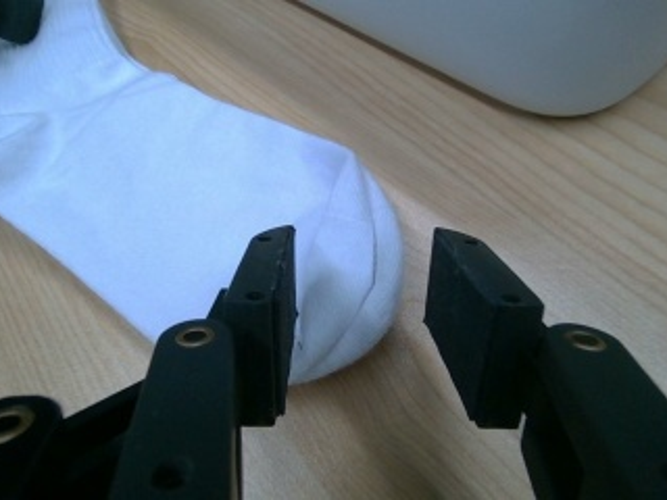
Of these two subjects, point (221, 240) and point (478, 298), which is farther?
point (221, 240)

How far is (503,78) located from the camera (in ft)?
0.49

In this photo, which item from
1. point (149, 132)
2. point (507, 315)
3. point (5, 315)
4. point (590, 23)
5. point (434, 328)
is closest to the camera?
point (507, 315)

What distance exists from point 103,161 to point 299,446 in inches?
4.99

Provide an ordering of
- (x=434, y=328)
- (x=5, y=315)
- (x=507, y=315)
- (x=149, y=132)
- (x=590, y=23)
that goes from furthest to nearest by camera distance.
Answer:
(x=149, y=132)
(x=5, y=315)
(x=590, y=23)
(x=434, y=328)
(x=507, y=315)

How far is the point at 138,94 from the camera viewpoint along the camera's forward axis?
18.8cm

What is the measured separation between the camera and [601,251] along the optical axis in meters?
0.13

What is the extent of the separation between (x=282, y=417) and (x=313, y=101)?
0.388 feet

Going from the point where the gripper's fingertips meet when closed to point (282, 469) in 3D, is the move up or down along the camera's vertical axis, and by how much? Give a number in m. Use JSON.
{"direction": "down", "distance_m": 0.049}

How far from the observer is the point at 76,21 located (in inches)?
8.75

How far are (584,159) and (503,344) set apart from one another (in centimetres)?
10.2

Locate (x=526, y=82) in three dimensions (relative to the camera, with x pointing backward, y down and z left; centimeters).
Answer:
(-14.4, -5.3, -6.1)

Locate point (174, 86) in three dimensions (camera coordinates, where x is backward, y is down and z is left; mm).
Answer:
(-187, -68, 66)

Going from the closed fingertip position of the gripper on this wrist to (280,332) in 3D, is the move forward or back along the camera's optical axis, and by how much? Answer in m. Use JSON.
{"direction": "back", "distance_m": 0.037}

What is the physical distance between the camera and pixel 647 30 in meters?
0.13

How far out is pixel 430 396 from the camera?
117 mm

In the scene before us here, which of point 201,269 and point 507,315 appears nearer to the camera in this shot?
point 507,315

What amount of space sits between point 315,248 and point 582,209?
0.08 m

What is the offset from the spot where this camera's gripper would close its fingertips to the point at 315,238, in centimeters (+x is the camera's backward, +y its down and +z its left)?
(-1.1, -1.0, 1.2)

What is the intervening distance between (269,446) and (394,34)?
0.15 m

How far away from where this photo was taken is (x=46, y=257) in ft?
0.52

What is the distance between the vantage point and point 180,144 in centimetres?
17.0

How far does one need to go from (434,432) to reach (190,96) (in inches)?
6.00

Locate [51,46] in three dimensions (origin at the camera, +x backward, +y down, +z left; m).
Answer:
(-0.216, -0.099, 0.137)

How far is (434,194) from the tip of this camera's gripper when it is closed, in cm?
5.0

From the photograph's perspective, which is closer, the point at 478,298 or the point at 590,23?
the point at 478,298

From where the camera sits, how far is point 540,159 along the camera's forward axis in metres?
0.15
